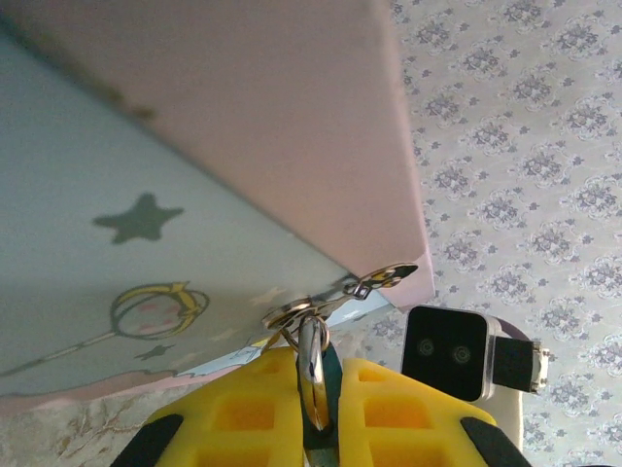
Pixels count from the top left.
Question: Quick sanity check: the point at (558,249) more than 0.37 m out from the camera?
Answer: Yes.

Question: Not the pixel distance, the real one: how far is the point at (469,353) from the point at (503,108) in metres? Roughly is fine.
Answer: Approx. 0.52 m.

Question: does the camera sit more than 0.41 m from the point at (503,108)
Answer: Yes.

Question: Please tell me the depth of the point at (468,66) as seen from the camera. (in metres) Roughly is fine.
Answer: Approx. 0.59 m.

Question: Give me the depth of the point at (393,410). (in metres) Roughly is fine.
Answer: Approx. 0.07 m.

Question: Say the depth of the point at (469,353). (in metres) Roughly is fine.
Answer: Approx. 0.18 m.

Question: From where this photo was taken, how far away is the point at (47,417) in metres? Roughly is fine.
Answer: Approx. 0.12 m.

